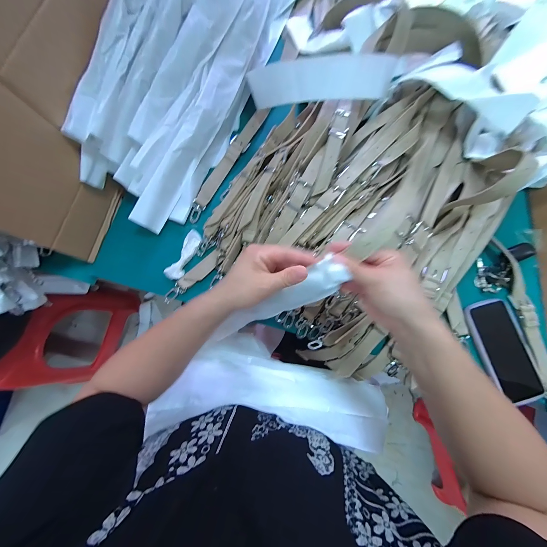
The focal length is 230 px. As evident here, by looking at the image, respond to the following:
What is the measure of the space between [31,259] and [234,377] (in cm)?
44.1

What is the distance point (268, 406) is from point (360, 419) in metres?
0.180

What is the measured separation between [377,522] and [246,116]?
2.210 ft

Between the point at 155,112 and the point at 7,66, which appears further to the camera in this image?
the point at 155,112

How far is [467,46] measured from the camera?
1.393 feet

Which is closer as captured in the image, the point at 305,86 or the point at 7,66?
the point at 7,66

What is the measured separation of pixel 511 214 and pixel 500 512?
0.531 m

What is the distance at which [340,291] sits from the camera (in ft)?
1.243

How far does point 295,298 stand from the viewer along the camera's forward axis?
0.989 ft

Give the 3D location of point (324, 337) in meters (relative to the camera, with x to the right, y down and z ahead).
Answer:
(0.087, 0.109, 0.399)

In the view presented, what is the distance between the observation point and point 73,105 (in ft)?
1.120

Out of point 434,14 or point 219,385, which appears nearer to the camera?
point 219,385

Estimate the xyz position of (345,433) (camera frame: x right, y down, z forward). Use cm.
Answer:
(12.3, 27.2, 39.4)

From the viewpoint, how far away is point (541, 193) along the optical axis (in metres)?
0.476

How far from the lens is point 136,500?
17.7 cm

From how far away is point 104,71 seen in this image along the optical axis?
0.349 metres

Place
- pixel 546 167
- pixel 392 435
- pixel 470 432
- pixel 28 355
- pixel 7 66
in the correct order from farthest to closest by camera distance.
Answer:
pixel 392 435 > pixel 28 355 > pixel 546 167 > pixel 7 66 > pixel 470 432

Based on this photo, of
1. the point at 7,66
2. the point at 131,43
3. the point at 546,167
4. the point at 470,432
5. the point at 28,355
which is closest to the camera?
the point at 470,432

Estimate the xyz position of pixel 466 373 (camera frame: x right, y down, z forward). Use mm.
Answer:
(190, 98, 229)

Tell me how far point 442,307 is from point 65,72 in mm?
694

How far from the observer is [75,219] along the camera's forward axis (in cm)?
39.8

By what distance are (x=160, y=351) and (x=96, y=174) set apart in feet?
1.072

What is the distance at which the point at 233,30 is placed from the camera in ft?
1.427
